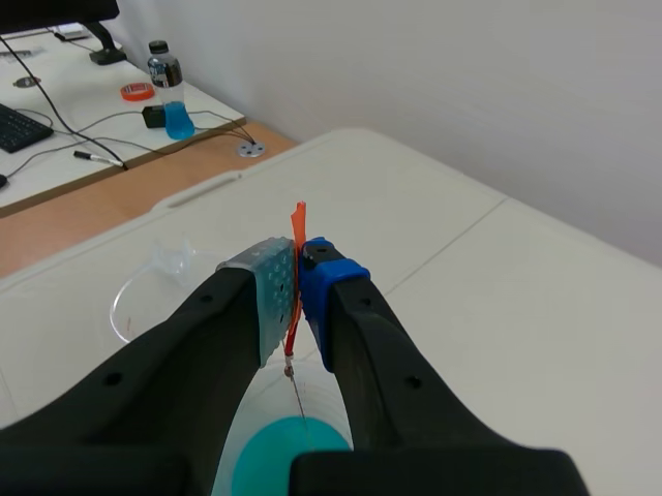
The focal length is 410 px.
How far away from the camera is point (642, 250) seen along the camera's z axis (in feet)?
1.846

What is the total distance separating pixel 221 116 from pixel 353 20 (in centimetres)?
51.2

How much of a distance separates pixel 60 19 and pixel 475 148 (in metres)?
1.193

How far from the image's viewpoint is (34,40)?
59.44 inches

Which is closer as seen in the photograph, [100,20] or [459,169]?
[459,169]

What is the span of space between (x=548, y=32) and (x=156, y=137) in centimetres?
87.4

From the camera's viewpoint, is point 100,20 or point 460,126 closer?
point 460,126

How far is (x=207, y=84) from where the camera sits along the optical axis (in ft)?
3.921

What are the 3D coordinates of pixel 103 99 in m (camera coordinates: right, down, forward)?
(-0.673, -0.422, 1.157)

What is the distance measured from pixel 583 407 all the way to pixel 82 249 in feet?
1.673

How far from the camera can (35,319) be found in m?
0.374

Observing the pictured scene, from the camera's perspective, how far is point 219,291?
3.60 inches

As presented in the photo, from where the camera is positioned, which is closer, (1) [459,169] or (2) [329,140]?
(2) [329,140]

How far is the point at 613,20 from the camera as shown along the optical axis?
0.461 meters

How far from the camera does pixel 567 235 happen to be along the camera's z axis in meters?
0.472

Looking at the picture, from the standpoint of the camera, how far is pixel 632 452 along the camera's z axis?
30.5cm

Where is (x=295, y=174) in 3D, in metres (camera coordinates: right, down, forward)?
(-0.055, -0.096, 0.546)

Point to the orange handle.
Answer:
(298, 237)
